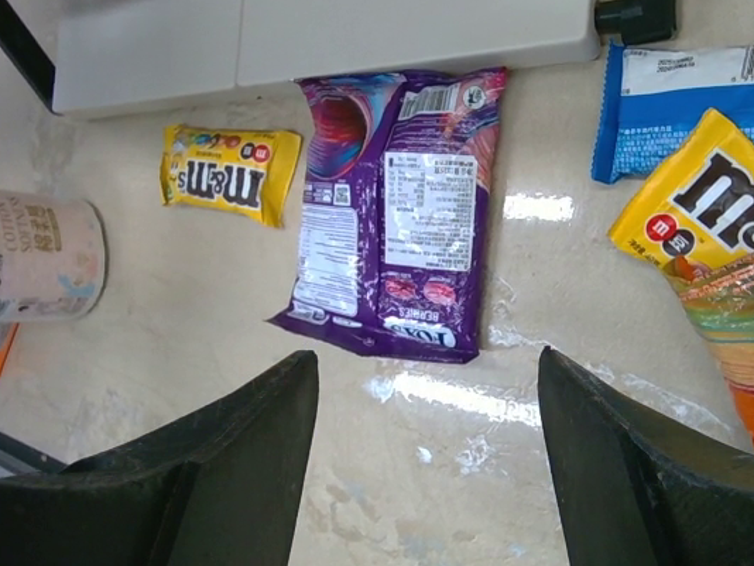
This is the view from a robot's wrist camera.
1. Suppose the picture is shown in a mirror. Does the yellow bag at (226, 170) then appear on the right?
Yes.
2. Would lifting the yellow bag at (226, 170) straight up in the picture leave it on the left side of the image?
Yes.
